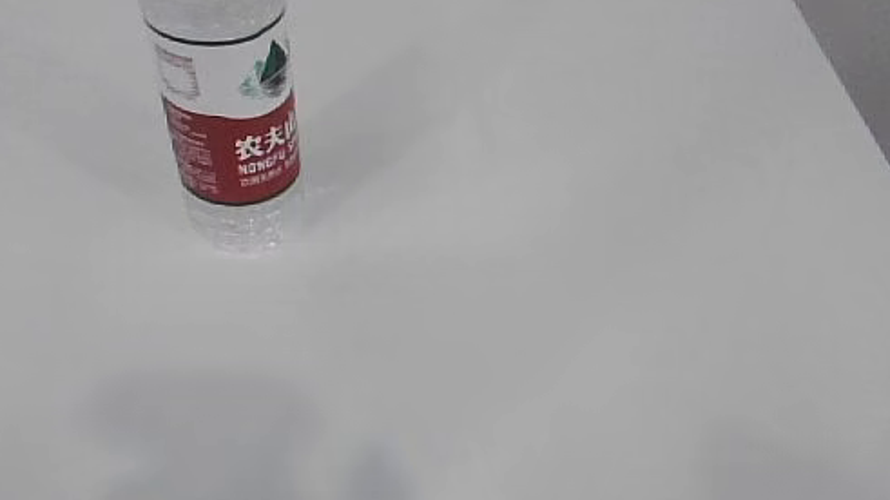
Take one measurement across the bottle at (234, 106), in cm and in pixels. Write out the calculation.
Physical size ≈ 5.7 cm
Edges: (167, 112), (292, 102)
Apparent size = √((292 − 167)² + (112 − 102)²) = 125 px
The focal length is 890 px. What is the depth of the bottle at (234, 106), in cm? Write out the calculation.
Depth = focal length × physical size ÷ apparent size = 890 × 5.7 ÷ 125 = 40.6 cm
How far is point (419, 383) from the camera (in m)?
0.419
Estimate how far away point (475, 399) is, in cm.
41.3
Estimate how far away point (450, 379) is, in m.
0.421
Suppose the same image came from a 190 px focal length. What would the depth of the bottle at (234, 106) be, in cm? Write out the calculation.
Depth = focal length × physical size ÷ apparent size = 190 × 5.7 ÷ 125 = 8.7 cm
